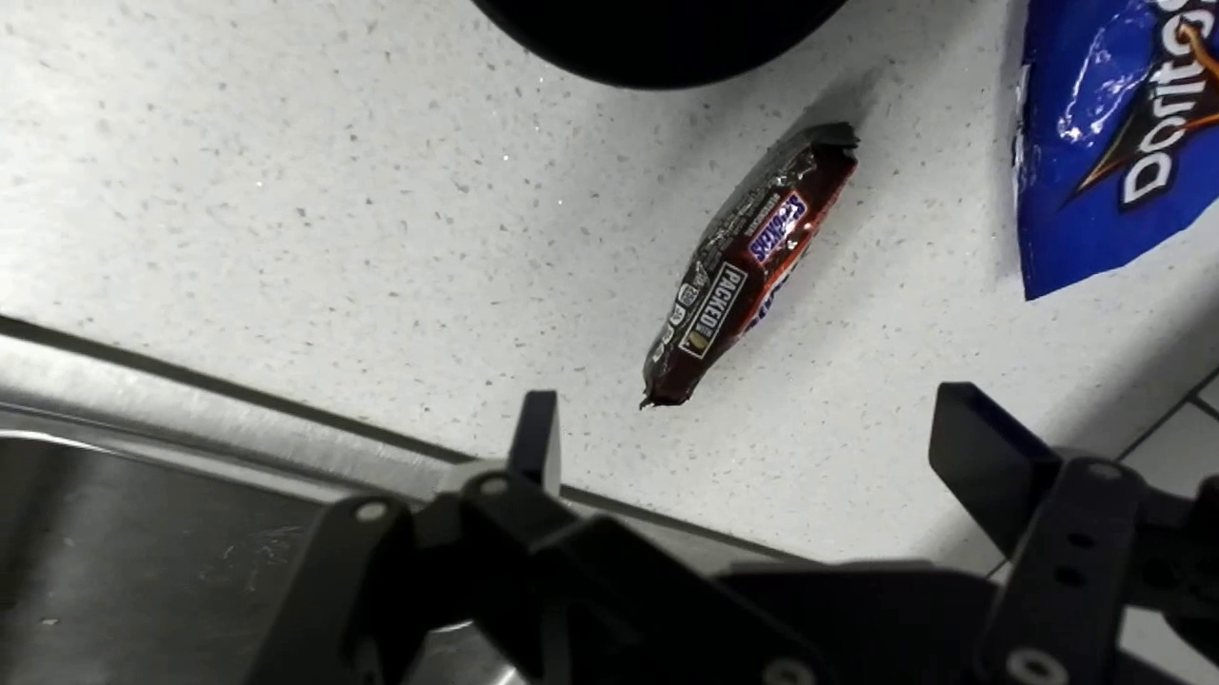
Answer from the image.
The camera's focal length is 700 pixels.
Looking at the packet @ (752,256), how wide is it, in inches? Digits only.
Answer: 1.3
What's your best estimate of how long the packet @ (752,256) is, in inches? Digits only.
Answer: 4.6
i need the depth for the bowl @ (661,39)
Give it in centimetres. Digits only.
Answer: 16.6
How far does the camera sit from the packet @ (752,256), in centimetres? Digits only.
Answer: 24.0
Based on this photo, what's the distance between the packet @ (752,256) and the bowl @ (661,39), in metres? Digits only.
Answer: 0.093
